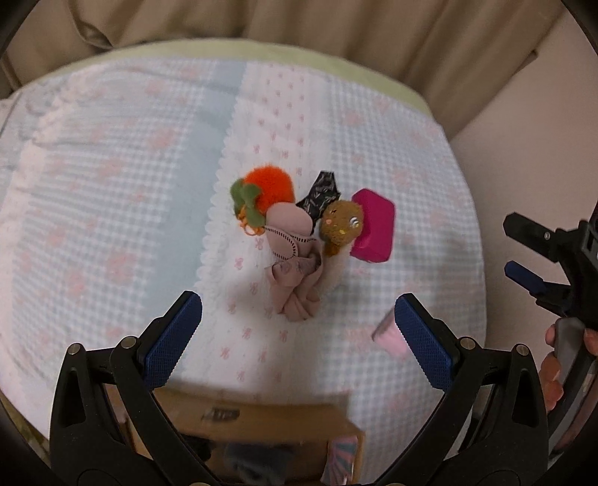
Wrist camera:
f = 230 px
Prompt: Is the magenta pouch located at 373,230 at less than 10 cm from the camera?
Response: no

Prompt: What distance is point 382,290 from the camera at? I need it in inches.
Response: 12.3

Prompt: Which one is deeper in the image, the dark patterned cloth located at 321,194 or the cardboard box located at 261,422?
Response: dark patterned cloth

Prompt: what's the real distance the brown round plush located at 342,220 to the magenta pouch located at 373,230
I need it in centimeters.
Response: 5.0

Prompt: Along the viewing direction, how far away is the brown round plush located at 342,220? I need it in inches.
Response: 11.0

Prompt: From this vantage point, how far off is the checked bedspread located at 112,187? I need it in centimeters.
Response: 26.7

